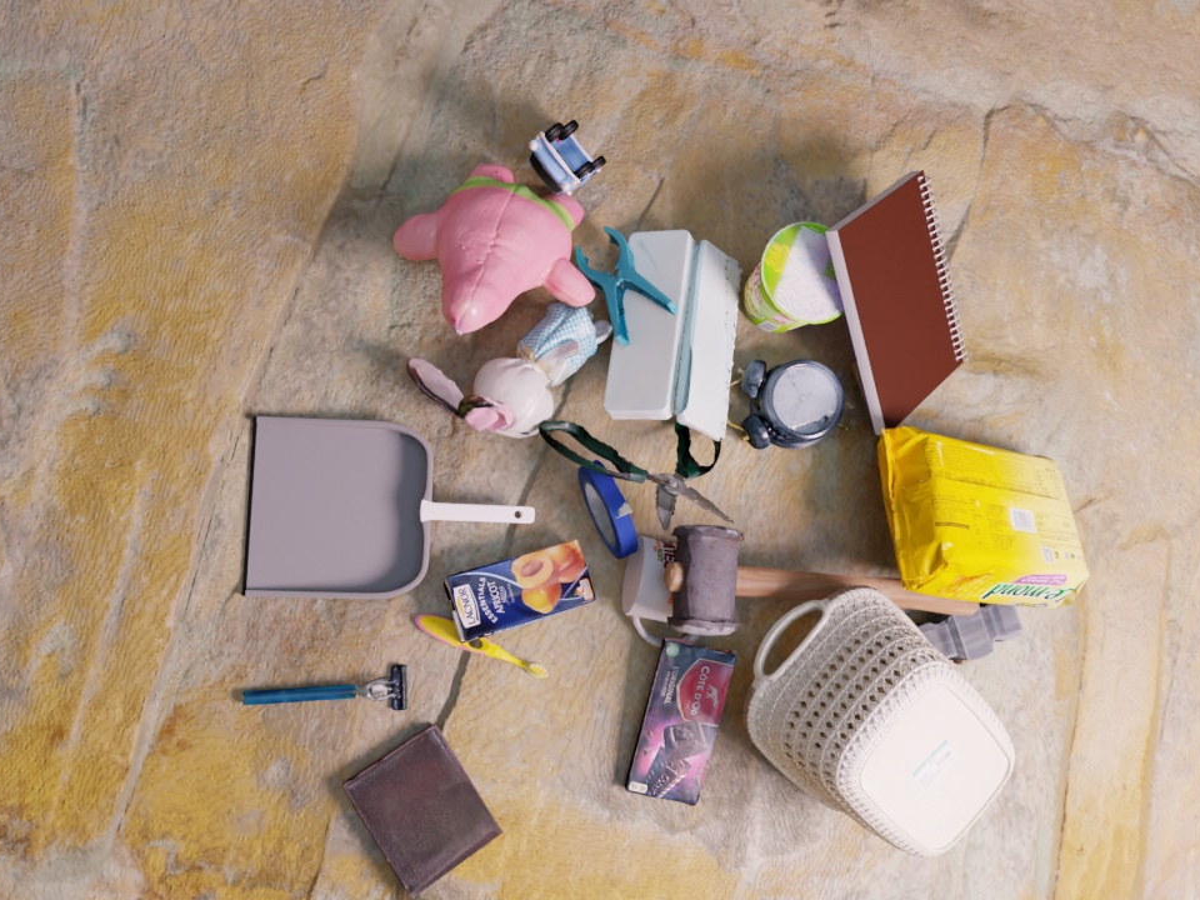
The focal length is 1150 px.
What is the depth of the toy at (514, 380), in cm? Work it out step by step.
Edges: (429, 397), (612, 327)
True size ≈ 18.5 cm
Apparent size = √((612 − 429)² + (397 − 327)²) = 196 px
Depth = focal length × true size / apparent size = 1150 × 18.5 / 196 = 108.5 cm
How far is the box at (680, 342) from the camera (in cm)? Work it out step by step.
Edges: (684, 229), (655, 421)
True size ≈ 18.8 cm
Apparent size = √((684 − 655)² + (421 − 229)²) = 194 px
Depth = focal length × true size / apparent size = 1150 × 18.8 / 194 = 111.4 cm
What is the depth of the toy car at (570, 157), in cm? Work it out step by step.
Edges: (540, 132), (582, 185)
True size ≈ 6.3 cm
Apparent size = √((582 − 540)² + (185 − 132)²) = 68 px
Depth = focal length × true size / apparent size = 1150 × 6.3 / 68 = 106.5 cm
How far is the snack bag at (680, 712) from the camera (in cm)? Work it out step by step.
Edges: (701, 646), (660, 798)
True size ≈ 14.9 cm
Apparent size = √((701 − 660)² + (798 − 646)²) = 157 px
Depth = focal length × true size / apparent size = 1150 × 14.9 / 157 = 109.1 cm
